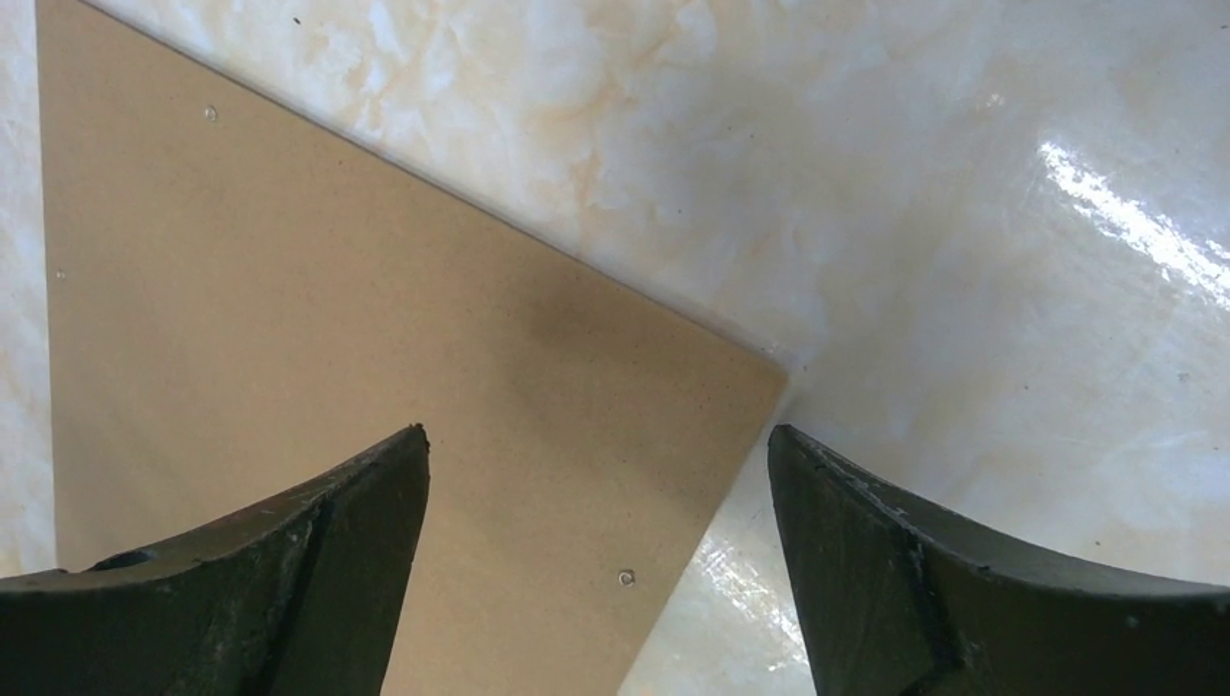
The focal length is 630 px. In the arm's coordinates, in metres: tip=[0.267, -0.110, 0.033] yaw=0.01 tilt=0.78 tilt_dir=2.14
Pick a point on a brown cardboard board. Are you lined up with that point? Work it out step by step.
Brown cardboard board: at (300, 305)
Where the gripper would land if lowered straight down: (637, 413)
Offset right in the picture: about -0.128 m
Offset up in the picture: about 0.019 m
Picture right, in the arm's axes = (cos(yaw), sin(yaw)) = (cos(0.01), sin(0.01)) = (1.000, 0.010)
Picture up, in the arm's axes = (-sin(yaw), cos(yaw)) = (-0.010, 1.000)
Move = offset right * picture right + offset up * picture up = -0.128 * (1.000, 0.010) + 0.019 * (-0.010, 1.000) = (-0.128, 0.018) m
New position = tip + move = (0.267, -0.110) + (-0.128, 0.018) = (0.139, -0.092) m
Distance to move = sqrt((-0.128)^2 + 0.018^2) = 0.129 m
Lined up (within 0.02 m)? 0.129 >= 0.02, so no
